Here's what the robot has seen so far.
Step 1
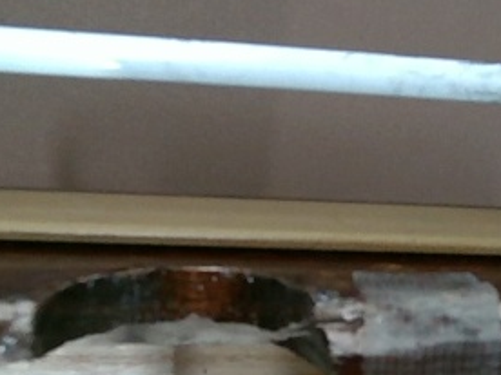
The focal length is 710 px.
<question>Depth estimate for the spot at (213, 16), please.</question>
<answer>Close to 0.260 meters.</answer>
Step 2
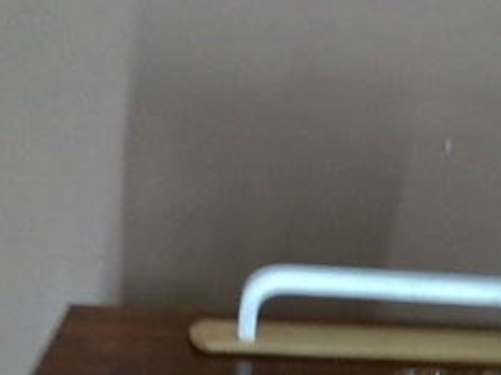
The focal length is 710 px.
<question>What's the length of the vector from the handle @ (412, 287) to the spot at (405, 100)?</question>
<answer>Straight line: 0.159 meters.</answer>
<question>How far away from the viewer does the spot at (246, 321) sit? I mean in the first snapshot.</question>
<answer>Roughly 0.106 meters.</answer>
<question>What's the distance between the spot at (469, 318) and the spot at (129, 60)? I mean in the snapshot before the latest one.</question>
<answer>I get 0.067 meters.</answer>
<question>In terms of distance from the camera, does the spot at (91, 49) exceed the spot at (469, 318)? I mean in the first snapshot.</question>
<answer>Yes</answer>
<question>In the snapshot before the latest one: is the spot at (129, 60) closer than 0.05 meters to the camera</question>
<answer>No</answer>
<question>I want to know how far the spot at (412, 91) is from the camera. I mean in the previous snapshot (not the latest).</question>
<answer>Approximately 0.120 meters.</answer>
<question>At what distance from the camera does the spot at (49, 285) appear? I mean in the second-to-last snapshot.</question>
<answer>The depth is 0.100 meters.</answer>
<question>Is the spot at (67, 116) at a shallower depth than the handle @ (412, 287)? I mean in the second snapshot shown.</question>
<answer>No</answer>
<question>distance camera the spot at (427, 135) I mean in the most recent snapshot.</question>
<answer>Its depth is about 0.431 meters.</answer>
